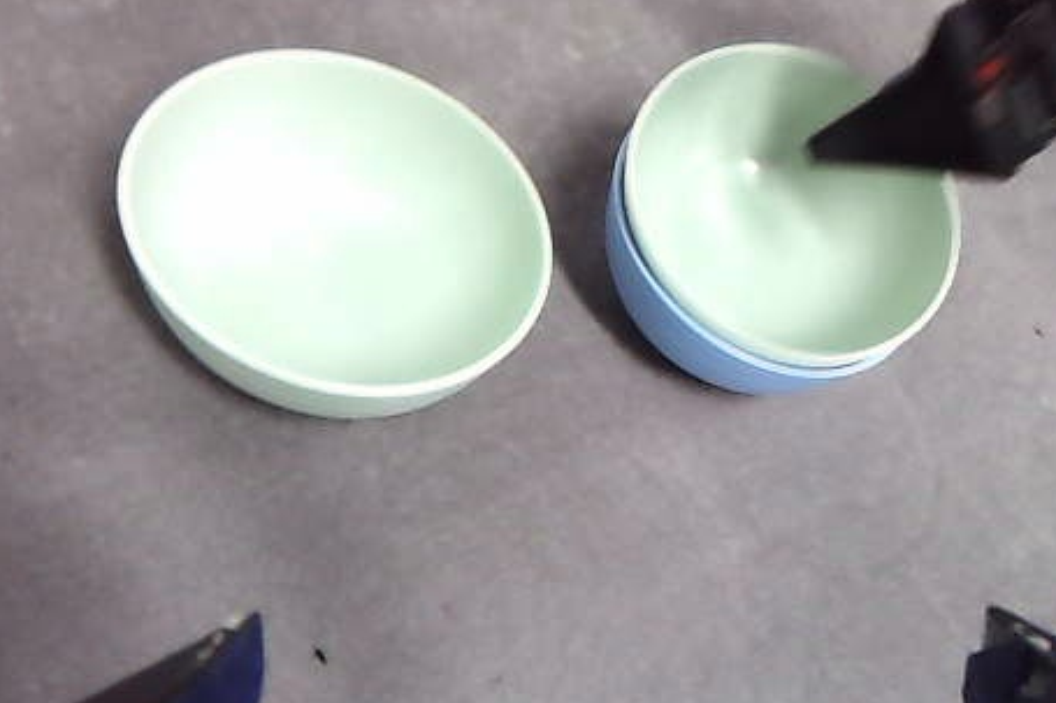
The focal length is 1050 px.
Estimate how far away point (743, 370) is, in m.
0.399
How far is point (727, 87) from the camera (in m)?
0.437
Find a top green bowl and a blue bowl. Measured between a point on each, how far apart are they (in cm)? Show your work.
Top green bowl: at (815, 265), depth ≈ 46.1 cm
Blue bowl: at (711, 358), depth ≈ 40.2 cm
Gap in the image plane ≈ 6.8 cm
Depth gap = 46.1 − 40.2 = 5.9 cm
Distance = √(gap in the image plane² + depth gap²) = √(6.8² + 5.9²) = 9.0 cm
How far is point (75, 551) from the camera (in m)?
0.318
